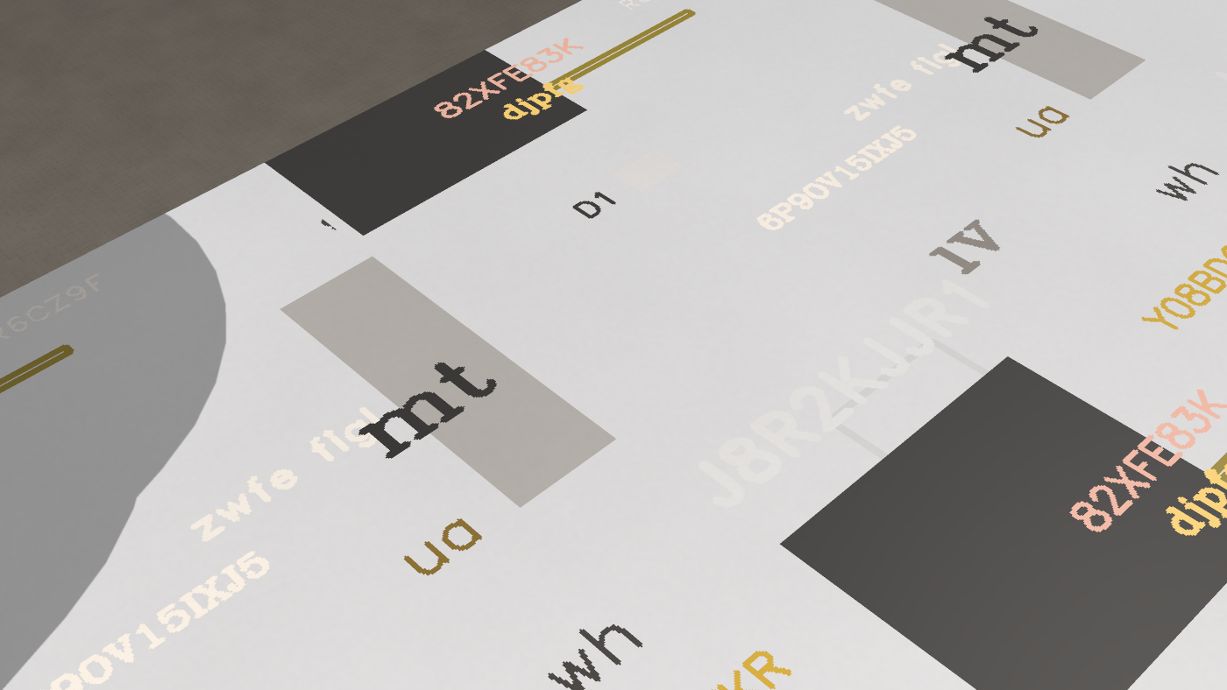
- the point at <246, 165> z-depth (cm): 163.7
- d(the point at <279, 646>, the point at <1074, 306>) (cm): 9.5
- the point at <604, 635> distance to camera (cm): 14.1
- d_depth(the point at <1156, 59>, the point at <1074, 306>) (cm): 3.6
